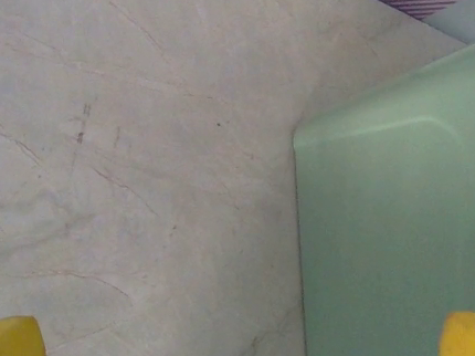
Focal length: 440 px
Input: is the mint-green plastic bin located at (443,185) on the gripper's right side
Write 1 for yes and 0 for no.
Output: 1
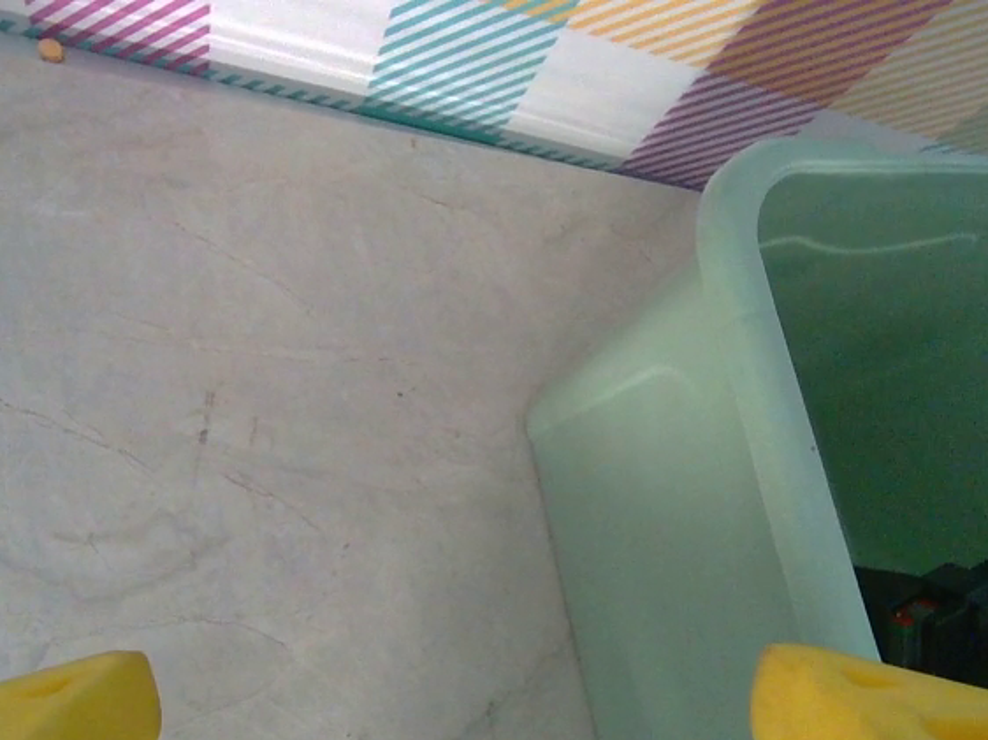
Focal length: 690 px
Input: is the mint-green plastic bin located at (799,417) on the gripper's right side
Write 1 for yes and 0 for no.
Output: 1
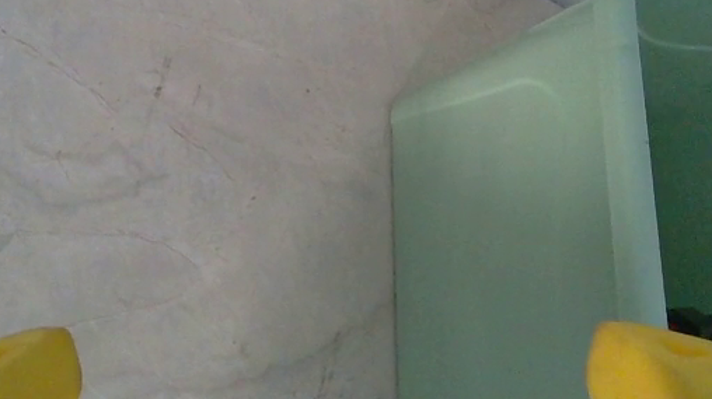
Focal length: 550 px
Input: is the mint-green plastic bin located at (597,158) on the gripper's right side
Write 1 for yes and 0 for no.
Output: 1
